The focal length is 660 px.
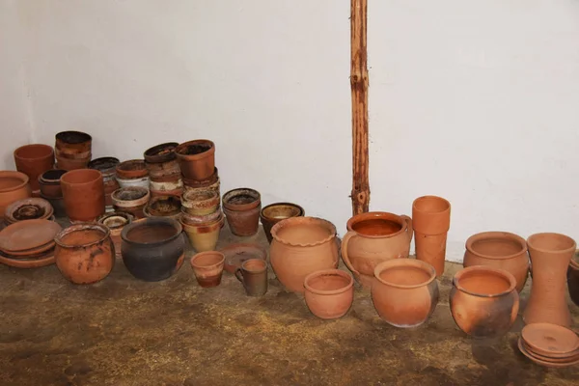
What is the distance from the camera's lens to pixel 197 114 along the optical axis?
17.8 ft

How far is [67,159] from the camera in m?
5.83

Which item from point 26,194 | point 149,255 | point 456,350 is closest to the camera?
point 456,350

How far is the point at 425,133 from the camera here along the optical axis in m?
4.57

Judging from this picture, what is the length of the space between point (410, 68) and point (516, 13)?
0.75 metres

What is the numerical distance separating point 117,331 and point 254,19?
242 cm

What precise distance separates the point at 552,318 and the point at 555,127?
1201 millimetres

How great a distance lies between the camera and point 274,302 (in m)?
4.50

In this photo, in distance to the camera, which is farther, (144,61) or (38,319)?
(144,61)

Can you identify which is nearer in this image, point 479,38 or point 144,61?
point 479,38

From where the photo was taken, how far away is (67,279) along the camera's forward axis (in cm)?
480

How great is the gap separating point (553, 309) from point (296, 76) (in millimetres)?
2374

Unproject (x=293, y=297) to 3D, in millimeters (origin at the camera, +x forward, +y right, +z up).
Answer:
(4559, 30, -725)

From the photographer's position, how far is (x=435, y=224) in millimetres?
4477

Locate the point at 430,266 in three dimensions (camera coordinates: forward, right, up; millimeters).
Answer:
(4184, 899, -469)

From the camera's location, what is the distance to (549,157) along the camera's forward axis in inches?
169

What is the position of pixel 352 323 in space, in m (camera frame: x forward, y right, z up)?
(4.23, 0.41, -0.84)

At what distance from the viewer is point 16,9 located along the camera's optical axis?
5746 millimetres

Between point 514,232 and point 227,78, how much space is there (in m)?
2.44

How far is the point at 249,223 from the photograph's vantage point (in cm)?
530

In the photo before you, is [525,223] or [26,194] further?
[26,194]

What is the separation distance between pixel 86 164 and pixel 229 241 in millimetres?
1585

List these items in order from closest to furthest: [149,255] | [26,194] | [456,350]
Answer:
[456,350] < [149,255] < [26,194]
